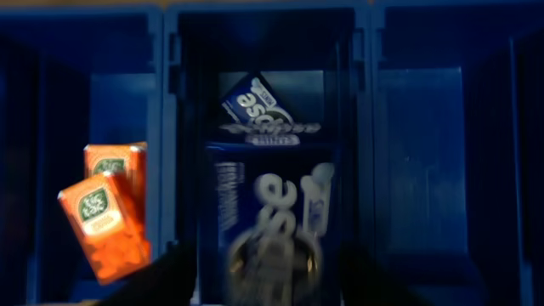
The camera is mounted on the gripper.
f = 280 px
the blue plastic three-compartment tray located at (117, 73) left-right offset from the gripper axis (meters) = 0.118 to the left
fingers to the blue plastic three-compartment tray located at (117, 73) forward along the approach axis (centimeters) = 13.8
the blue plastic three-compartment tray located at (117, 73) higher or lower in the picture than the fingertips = higher
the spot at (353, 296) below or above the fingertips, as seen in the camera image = below
